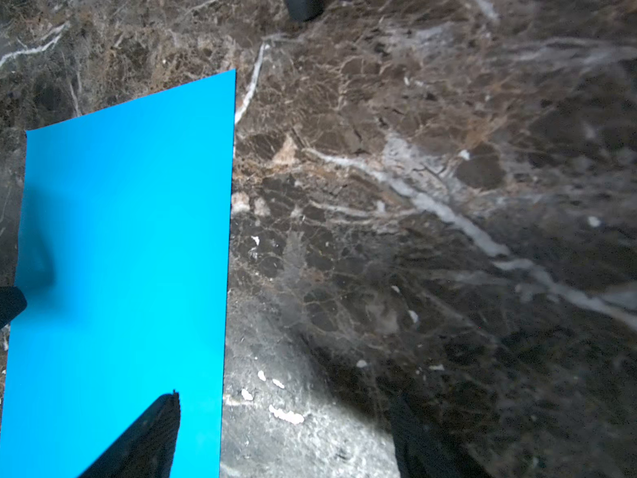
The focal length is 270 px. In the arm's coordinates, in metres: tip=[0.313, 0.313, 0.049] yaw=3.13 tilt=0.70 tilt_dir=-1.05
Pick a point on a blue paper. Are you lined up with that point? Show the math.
Blue paper: at (117, 334)
Going straight down, the gripper lands at: (312, 376)
Error right in the image ≈ -0.128 m
Error up in the image ≈ 0.010 m
Image right, in the arm's axes = (cos(yaw), sin(yaw)) = (cos(3.13), sin(3.13)) = (-1.000, 0.012)
Image up, in the arm's axes = (-sin(yaw), cos(yaw)) = (-0.012, -1.000)
Move = error right · image right + error up · image up = -0.128 · (-1.000, 0.012) + 0.010 · (-0.012, -1.000) = (0.128, -0.012) m
Goal = tip + move = (0.313, 0.313) + (0.128, -0.012) = (0.441, 0.301) m
Length of the move = √(0.128² + (-0.012)²) = 0.129 m
Lined up (within 0.02 m)? 0.129 ≥ 0.02, so no
